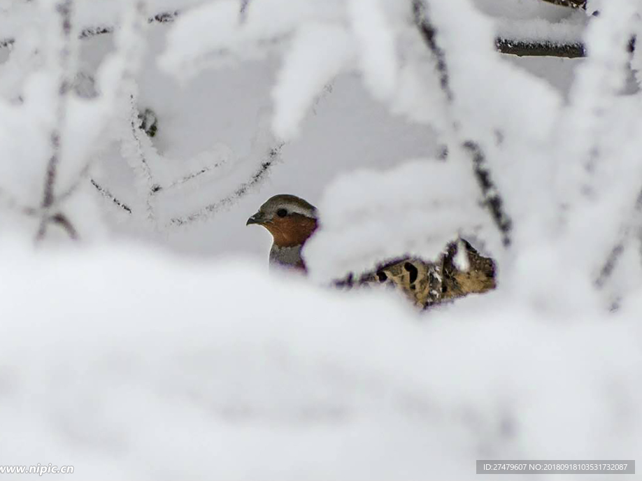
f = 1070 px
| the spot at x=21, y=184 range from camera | 47.2 cm. |
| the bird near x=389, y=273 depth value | 75.7 cm. |
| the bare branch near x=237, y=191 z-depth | 71.5 cm. |
